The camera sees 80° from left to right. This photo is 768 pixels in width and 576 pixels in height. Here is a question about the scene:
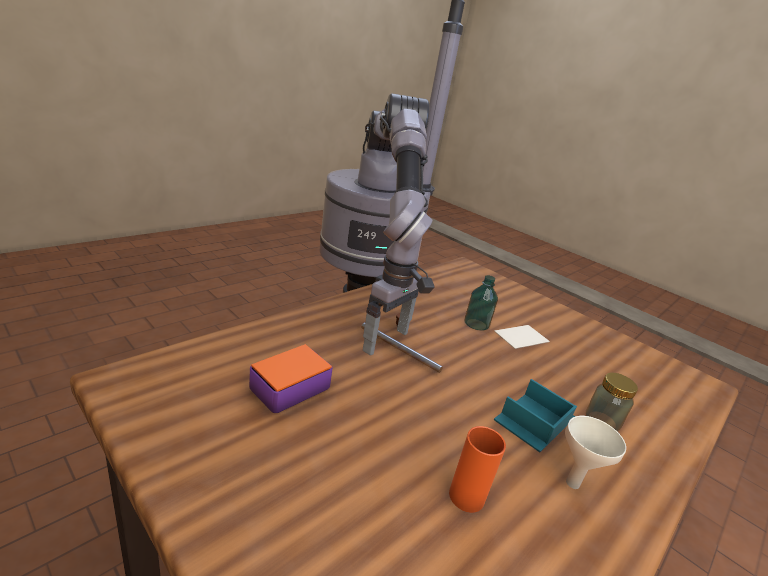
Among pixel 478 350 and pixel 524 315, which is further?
pixel 524 315

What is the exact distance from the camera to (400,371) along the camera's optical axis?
96.6cm

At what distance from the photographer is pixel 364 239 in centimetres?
139.0

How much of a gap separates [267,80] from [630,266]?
3.330m

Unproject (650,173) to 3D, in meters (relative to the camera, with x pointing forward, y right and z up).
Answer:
(3.691, 2.157, 0.927)

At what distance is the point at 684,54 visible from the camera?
11.043 feet

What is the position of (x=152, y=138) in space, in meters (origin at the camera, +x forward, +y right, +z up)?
(2.951, -1.498, 0.968)

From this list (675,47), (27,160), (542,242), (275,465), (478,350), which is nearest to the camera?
(275,465)

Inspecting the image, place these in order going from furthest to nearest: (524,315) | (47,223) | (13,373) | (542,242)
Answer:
(542,242), (47,223), (13,373), (524,315)

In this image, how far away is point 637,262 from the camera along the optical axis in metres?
3.909

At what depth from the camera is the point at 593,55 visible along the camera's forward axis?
3790mm

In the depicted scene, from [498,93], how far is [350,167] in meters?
1.636

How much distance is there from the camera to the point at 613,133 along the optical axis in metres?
3.816

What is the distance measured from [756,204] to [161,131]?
13.622 ft

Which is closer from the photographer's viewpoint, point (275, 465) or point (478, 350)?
point (275, 465)

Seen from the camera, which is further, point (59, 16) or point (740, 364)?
point (740, 364)

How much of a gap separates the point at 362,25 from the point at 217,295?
8.355 feet

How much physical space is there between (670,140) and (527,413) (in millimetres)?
3609

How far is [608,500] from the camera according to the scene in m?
0.748

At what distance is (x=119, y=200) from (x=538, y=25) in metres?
3.716

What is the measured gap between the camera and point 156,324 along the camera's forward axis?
2.277m

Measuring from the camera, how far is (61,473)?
4.874 feet

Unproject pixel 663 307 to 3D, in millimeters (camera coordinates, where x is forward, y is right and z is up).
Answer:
(3473, 2129, -149)
